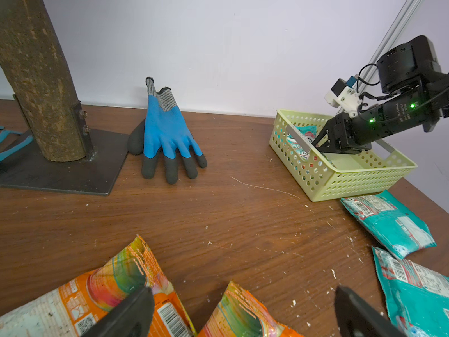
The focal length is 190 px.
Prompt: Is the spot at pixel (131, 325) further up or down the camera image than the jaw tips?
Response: down

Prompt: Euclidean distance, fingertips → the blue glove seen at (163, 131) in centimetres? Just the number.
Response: 31.9

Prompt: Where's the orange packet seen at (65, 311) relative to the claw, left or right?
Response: left

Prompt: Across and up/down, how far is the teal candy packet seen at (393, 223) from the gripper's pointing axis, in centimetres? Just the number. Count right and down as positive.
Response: (28.5, 13.4)

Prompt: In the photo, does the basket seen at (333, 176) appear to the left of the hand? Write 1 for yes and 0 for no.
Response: 0

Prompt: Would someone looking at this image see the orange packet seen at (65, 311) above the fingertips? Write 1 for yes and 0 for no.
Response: 0

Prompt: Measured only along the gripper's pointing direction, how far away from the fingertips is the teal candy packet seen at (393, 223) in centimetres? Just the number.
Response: 22.1

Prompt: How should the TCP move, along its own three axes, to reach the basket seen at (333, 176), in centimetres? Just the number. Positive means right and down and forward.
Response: (15.9, 4.9, 23.3)

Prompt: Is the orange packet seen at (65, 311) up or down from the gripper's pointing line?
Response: down

